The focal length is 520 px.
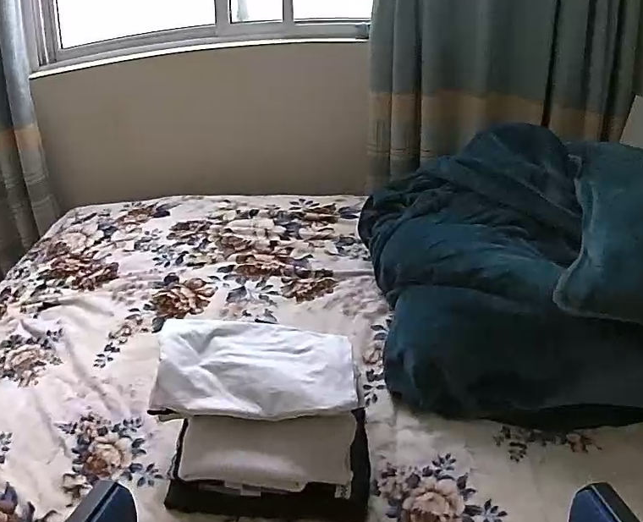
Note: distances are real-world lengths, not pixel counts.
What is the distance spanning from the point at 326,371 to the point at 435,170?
2.362 ft

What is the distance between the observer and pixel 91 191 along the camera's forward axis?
221.5 cm

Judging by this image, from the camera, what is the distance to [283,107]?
1980 millimetres

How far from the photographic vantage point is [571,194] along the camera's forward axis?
1.080 m

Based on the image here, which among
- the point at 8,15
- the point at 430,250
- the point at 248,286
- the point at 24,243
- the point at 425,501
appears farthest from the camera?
the point at 24,243

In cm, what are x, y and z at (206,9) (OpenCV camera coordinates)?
(-49.2, -107.4, 200.5)

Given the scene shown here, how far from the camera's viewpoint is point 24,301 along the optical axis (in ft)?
4.623

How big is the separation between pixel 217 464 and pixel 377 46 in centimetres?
152.1

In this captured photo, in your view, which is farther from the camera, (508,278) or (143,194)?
(143,194)

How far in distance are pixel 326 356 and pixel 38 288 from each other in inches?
41.96

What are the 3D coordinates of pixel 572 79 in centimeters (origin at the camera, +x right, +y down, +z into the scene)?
(90.4, -69.5, 169.5)

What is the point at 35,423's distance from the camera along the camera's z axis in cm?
98.3

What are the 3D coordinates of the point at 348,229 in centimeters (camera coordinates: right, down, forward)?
(8.7, -10.0, 167.0)

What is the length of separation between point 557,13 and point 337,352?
150.5cm

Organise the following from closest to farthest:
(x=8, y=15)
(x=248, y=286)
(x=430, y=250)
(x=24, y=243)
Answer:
(x=430, y=250), (x=248, y=286), (x=8, y=15), (x=24, y=243)

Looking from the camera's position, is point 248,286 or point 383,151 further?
point 383,151

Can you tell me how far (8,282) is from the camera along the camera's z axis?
152.2cm

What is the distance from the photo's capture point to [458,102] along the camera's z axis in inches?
72.77

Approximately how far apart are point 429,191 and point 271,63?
3.064 feet

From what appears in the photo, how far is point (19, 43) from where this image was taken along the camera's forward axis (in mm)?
1816

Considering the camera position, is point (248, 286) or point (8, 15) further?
point (8, 15)

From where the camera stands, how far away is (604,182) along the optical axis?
3.430 ft

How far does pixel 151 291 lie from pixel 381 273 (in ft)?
2.109
